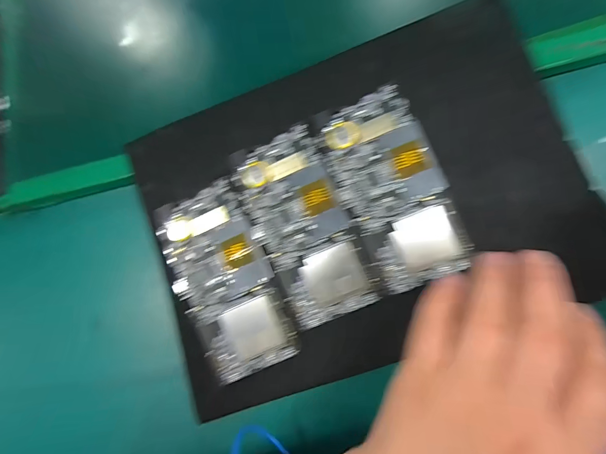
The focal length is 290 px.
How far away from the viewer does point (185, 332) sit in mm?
242

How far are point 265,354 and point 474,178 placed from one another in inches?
8.60

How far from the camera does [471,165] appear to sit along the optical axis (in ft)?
0.764

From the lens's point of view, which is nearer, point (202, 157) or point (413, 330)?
point (413, 330)

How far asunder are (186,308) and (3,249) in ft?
2.101

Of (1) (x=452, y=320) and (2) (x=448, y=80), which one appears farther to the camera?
(2) (x=448, y=80)

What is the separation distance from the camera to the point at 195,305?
23.8 cm

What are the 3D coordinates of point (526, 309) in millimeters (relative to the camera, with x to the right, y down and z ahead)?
(104, 39, 135)

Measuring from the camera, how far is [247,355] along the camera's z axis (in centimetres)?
22.8

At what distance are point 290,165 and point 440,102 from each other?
134 millimetres

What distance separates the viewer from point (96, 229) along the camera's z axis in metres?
0.832

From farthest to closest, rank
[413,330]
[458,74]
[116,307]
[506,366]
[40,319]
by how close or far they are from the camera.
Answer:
[116,307]
[40,319]
[458,74]
[413,330]
[506,366]

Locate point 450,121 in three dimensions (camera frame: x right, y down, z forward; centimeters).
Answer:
(12.1, -8.6, 23.6)

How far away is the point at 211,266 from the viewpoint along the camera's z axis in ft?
0.788

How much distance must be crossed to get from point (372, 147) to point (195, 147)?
0.153 metres

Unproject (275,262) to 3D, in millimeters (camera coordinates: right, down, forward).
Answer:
(-23, 28, 233)

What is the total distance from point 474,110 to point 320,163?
0.127 meters

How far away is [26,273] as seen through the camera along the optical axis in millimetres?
689

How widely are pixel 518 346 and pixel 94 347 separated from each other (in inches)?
45.15

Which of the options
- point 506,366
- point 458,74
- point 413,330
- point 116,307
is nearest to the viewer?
point 506,366

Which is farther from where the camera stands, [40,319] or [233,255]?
[40,319]

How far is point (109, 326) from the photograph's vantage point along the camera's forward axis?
96.9 cm

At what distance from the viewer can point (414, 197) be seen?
0.726 ft
